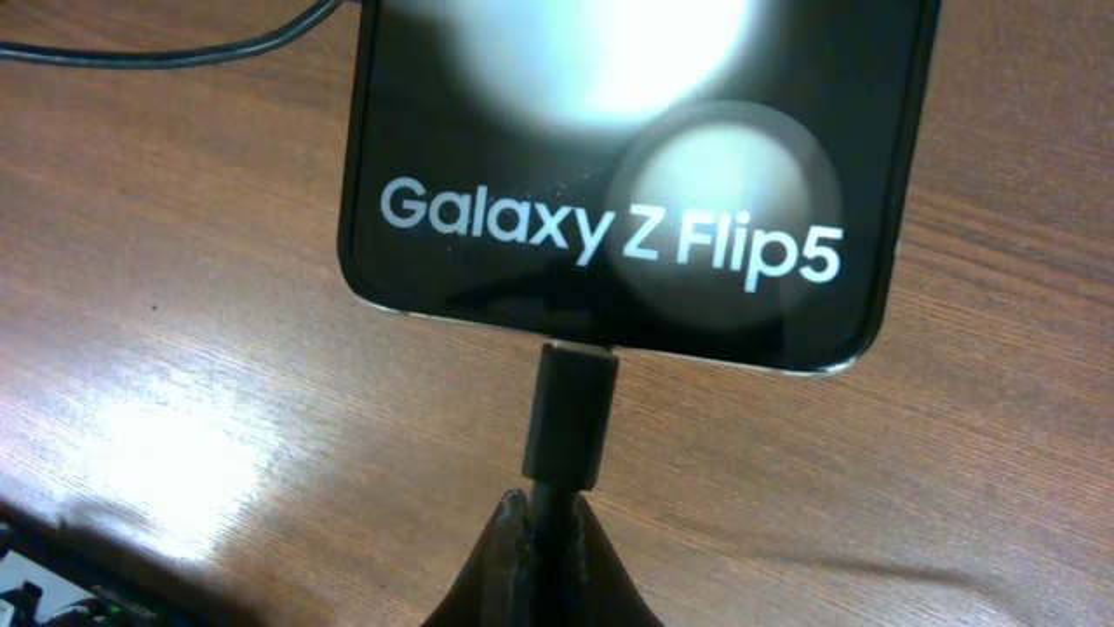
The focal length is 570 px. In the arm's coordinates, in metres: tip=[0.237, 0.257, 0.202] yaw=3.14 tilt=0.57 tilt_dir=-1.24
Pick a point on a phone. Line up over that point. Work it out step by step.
Phone: at (629, 164)
Where the gripper would land: (634, 421)
Offset right in the image ~ 0.016 m
Offset up in the image ~ 0.050 m
Image right, in the arm's axes = (cos(yaw), sin(yaw)) = (cos(3.14), sin(3.14)) = (-1.000, 0.002)
Image up, in the arm's axes = (-sin(yaw), cos(yaw)) = (-0.002, -1.000)
Move = offset right * image right + offset up * image up = 0.016 * (-1.000, 0.002) + 0.050 * (-0.002, -1.000) = (-0.016, -0.050) m
Target = tip + move = (0.237, 0.257) + (-0.016, -0.050) = (0.221, 0.207) m
Distance to move = sqrt((-0.016)**2 + (-0.050)**2) = 0.052 m
Lined up before moving (within 0.02 m)? 0.052 >= 0.02, so no
